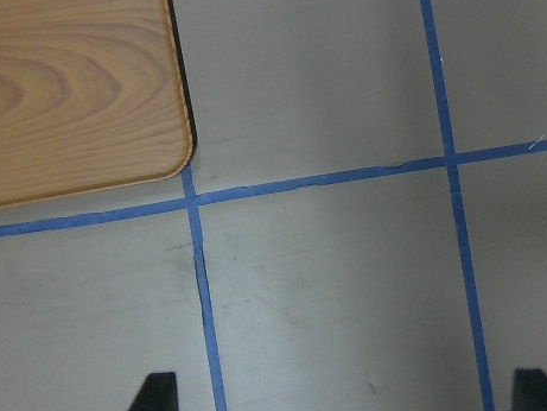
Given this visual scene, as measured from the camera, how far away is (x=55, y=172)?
0.510m

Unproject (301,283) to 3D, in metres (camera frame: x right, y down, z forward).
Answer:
(0.026, 0.071, 0.505)

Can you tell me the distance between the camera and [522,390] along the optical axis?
13.9cm

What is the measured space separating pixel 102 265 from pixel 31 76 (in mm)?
185

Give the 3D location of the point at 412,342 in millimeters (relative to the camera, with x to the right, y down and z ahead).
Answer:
(127, 125, 502)

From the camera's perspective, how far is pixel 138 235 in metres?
0.510

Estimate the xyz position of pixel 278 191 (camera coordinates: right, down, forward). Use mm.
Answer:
(4, -13, 504)

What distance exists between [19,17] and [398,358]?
18.38 inches

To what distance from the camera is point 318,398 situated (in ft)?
1.662

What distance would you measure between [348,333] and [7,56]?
402 millimetres

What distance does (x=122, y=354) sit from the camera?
1.684 feet

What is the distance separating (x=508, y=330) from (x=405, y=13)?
307 mm

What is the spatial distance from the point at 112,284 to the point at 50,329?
0.229 feet

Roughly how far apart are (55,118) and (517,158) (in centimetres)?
42.6

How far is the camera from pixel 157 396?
136 millimetres

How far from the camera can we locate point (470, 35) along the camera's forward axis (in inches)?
19.41

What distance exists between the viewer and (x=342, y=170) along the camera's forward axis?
501 millimetres

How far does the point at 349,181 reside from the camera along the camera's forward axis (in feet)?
1.643
